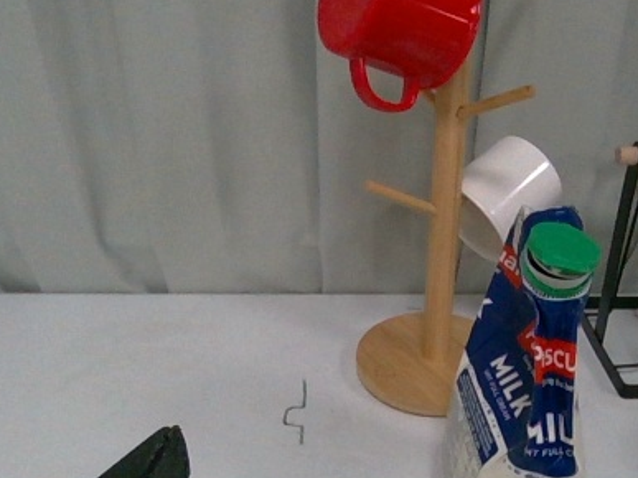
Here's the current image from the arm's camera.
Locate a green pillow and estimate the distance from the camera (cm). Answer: No green pillow in view.
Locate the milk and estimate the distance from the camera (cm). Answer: (525, 417), 29.7 centimeters
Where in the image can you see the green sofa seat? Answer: Not in frame.
